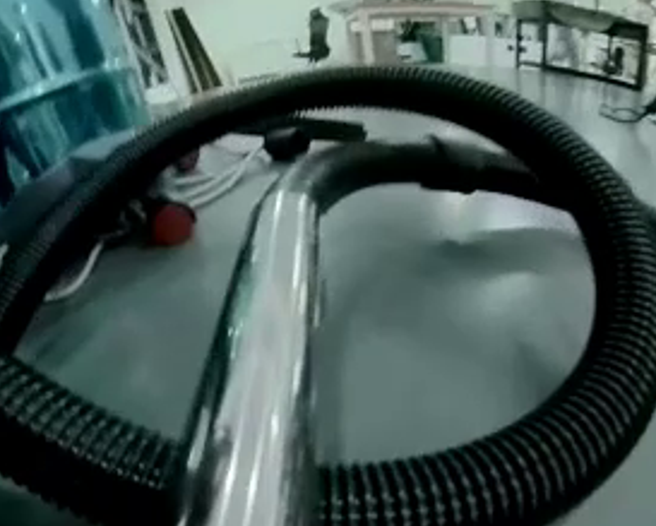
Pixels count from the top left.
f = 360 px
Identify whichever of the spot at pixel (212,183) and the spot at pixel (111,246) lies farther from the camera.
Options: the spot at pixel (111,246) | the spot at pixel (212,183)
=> the spot at pixel (212,183)
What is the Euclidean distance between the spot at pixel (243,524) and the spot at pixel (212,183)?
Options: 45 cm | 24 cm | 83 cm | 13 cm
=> 45 cm
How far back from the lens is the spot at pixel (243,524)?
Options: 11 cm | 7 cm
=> 11 cm
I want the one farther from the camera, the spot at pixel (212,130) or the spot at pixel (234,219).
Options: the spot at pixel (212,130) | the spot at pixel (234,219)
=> the spot at pixel (234,219)
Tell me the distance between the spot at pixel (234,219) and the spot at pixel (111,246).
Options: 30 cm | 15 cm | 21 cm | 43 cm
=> 15 cm
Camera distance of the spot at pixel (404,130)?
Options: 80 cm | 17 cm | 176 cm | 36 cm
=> 80 cm
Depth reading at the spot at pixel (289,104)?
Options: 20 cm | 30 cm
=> 30 cm
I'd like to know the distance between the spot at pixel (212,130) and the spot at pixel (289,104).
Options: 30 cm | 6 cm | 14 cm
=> 6 cm
